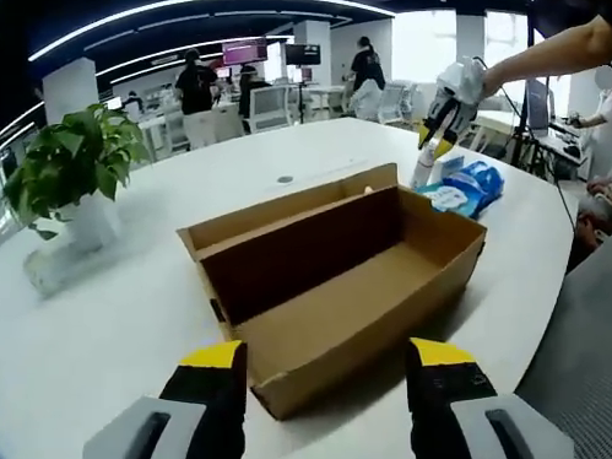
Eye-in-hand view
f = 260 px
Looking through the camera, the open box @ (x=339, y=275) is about 0.34 m away.
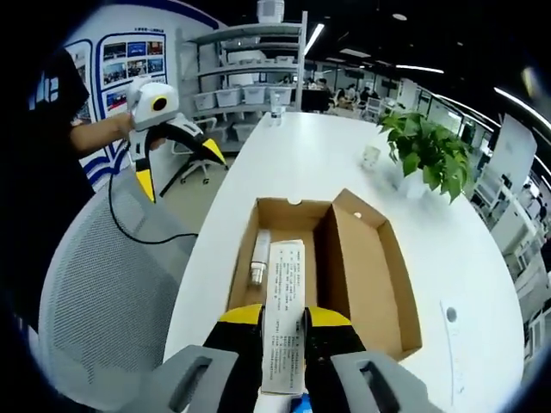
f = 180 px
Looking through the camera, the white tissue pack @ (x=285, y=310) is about 0.11 m away.
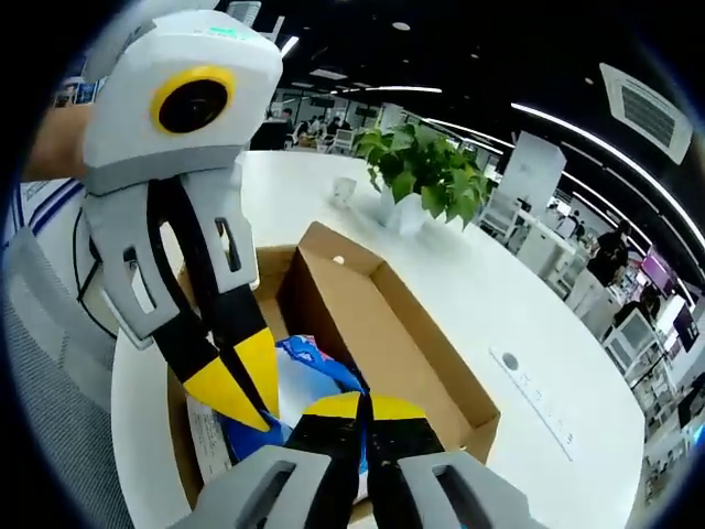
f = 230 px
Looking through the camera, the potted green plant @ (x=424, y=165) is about 0.48 m away.
